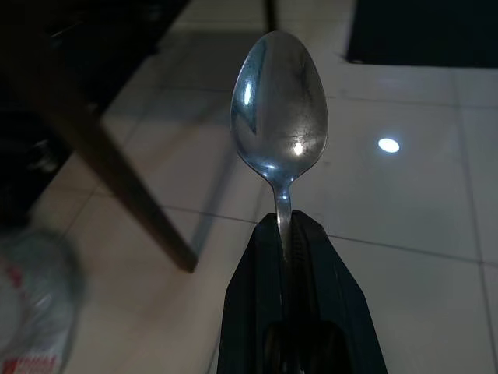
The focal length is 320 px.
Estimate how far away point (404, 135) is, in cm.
98.1
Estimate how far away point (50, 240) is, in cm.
89.0
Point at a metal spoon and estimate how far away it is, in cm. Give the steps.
Position in the image: (280, 117)
Endpoints: (236, 146), (326, 142)
Size in the image = √((326 − 236)² + (146 − 142)²) = 90 px
Physical size ≈ 3.6 cm
Depth = focal length × physical size / size in the image = 320 × 3.6 / 90 = 12.8 cm
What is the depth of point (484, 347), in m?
0.635
